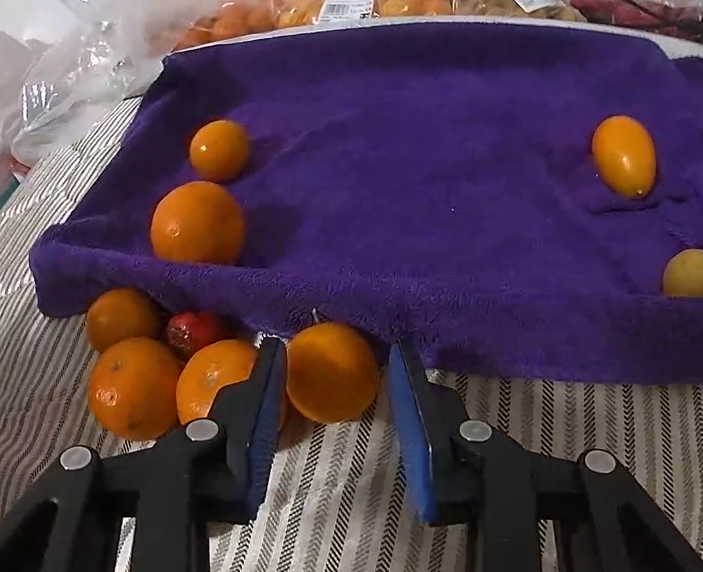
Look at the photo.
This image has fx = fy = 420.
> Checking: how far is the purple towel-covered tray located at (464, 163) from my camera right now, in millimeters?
195 millimeters
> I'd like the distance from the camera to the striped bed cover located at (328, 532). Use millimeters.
120 millimeters
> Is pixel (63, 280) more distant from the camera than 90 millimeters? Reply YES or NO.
YES
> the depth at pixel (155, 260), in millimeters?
154 millimeters
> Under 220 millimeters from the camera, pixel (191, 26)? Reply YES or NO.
NO
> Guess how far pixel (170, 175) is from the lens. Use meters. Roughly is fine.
0.24 meters
